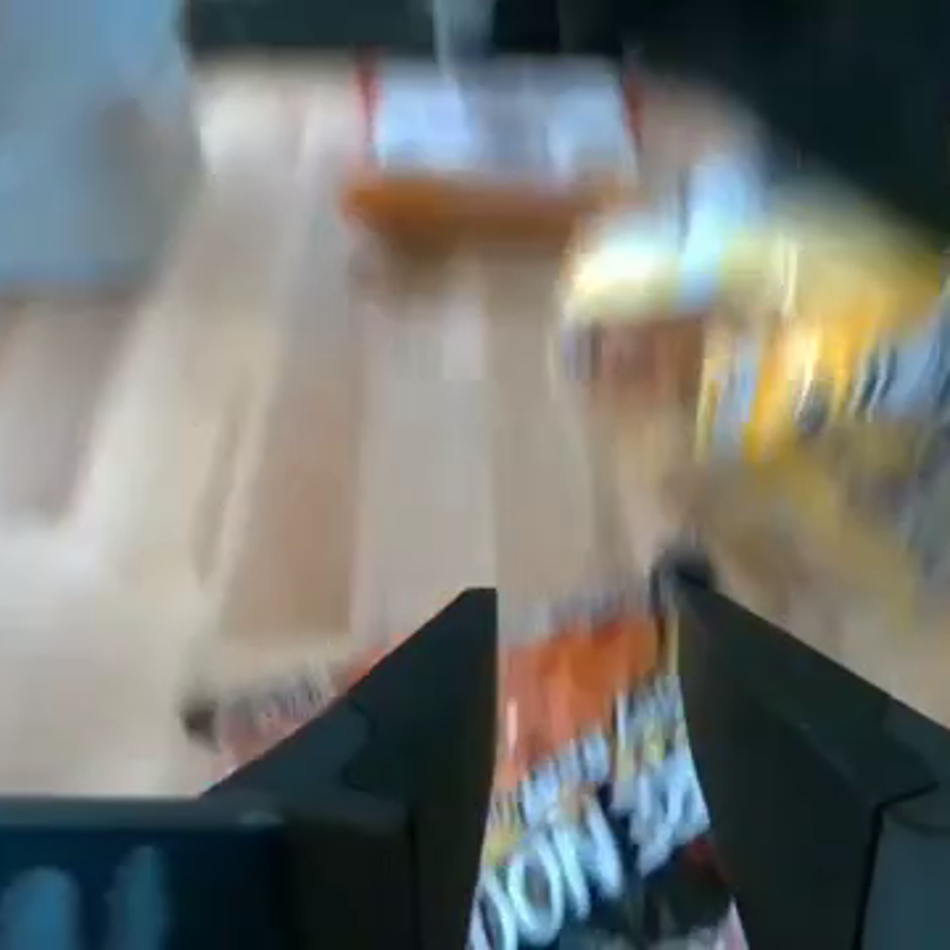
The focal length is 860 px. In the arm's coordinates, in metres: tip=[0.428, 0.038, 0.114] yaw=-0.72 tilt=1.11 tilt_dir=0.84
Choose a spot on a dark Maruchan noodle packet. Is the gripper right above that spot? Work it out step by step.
Dark Maruchan noodle packet: at (602, 880)
Where the gripper would land: (559, 884)
Offset right in the picture ≈ 0.009 m
Offset up in the picture ≈ 0.002 m
Picture right, in the arm's axes = (cos(yaw), sin(yaw)) = (cos(-0.72), sin(-0.72)) = (0.752, -0.659)
Picture up, in the arm's axes = (-sin(yaw), cos(yaw)) = (0.659, 0.752)
Move = offset right × picture right + offset up × picture up = 0.009 × (0.752, -0.659) + 0.002 × (0.659, 0.752) = (0.008, -0.004) m
Target = tip + move = (0.428, 0.038) + (0.008, -0.004) = (0.436, 0.034) m
Distance to move = √(0.008² + (-0.004)²) = 0.009 m
Lined up (within 0.02 m)? 0.009 < 0.02, so yes
